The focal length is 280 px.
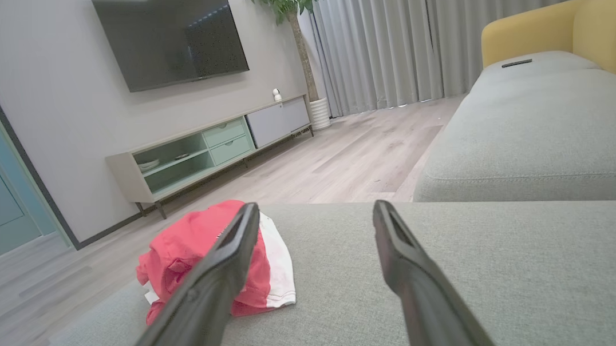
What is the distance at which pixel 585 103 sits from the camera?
67.1 centimetres

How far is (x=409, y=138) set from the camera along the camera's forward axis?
7.148 ft

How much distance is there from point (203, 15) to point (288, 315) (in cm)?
292.0

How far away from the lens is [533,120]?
65.3 centimetres

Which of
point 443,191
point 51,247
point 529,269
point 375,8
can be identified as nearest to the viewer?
point 529,269

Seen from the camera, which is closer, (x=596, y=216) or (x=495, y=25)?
(x=596, y=216)

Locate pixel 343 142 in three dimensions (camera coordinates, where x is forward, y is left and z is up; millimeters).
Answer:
(2648, -328, 285)

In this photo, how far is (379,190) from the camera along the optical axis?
1411 millimetres

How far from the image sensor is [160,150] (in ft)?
6.83

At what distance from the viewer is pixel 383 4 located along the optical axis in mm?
3433

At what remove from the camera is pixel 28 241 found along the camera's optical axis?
2.31 m

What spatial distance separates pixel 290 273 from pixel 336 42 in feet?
13.34

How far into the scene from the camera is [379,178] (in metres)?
1.57

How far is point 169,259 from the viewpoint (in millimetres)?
295

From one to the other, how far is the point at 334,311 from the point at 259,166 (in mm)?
2438

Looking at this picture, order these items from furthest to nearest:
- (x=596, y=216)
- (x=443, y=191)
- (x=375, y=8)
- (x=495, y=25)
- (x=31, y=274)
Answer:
(x=375, y=8) → (x=495, y=25) → (x=31, y=274) → (x=443, y=191) → (x=596, y=216)

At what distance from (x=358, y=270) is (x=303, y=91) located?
12.055 feet

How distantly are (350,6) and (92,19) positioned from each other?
9.261ft

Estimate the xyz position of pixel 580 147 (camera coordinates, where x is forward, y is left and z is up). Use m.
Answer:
(0.493, -0.496, 0.048)

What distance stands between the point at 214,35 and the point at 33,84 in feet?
4.75

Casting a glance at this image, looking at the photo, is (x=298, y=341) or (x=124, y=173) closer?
(x=298, y=341)

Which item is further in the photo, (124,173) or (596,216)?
(124,173)

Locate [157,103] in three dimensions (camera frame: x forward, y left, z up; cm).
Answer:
(231.1, 121.1, 55.6)
